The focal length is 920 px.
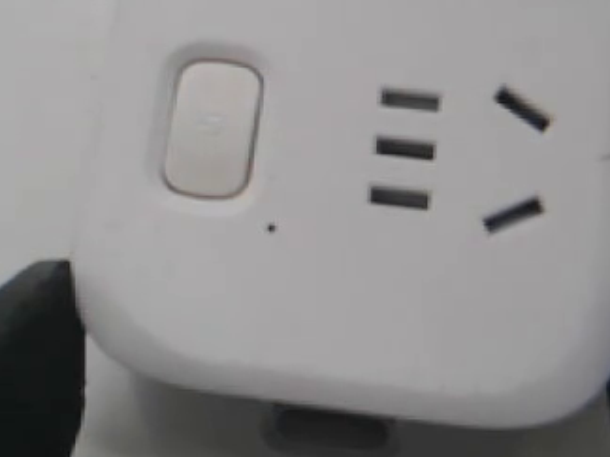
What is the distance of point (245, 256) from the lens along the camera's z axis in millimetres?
110

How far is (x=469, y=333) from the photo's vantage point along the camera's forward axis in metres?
0.11

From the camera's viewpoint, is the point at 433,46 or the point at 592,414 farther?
the point at 592,414

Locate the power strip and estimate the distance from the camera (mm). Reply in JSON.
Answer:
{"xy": [366, 273], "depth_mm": 108}

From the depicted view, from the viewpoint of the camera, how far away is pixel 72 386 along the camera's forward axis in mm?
120

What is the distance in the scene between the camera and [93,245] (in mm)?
112

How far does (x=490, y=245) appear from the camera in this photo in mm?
108

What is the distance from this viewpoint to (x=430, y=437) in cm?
14.0

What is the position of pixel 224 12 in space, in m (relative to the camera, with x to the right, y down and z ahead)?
(-0.010, -0.027, 0.113)

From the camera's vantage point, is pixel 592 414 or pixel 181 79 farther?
pixel 592 414

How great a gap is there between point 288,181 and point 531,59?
0.03m

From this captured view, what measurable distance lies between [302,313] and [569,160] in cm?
3.6

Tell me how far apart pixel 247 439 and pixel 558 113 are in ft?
0.22

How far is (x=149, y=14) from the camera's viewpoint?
0.12 m

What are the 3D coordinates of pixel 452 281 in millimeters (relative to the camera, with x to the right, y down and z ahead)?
(17, 6, 108)

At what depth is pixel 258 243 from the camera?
0.360 feet
